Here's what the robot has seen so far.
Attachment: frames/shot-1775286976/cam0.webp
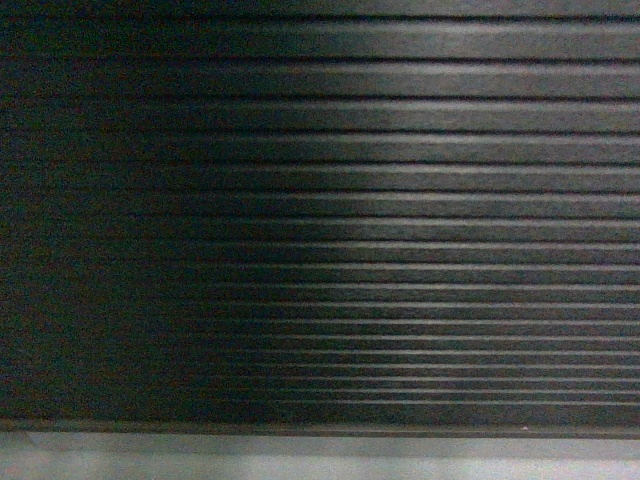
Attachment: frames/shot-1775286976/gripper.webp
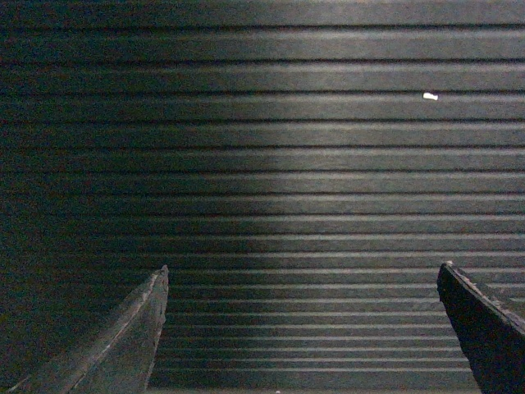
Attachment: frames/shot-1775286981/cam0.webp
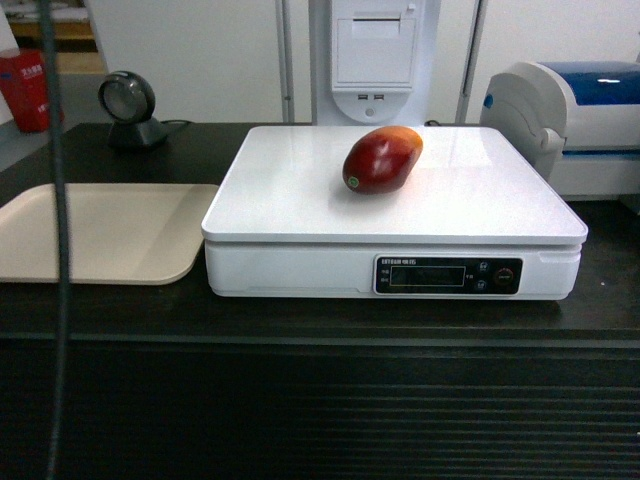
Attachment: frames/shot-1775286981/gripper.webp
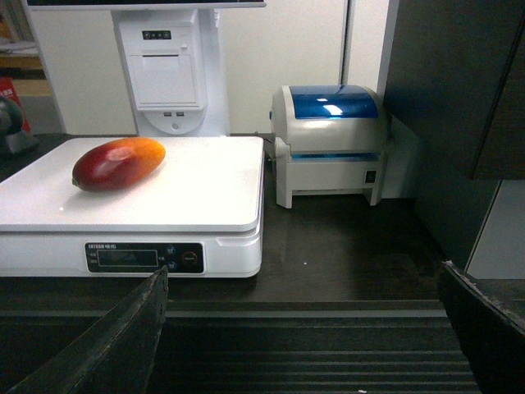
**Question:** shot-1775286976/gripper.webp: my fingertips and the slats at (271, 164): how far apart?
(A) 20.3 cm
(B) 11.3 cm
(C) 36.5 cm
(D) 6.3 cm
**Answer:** (A)

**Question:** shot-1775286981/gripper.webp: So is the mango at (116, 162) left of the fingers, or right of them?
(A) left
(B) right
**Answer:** (A)

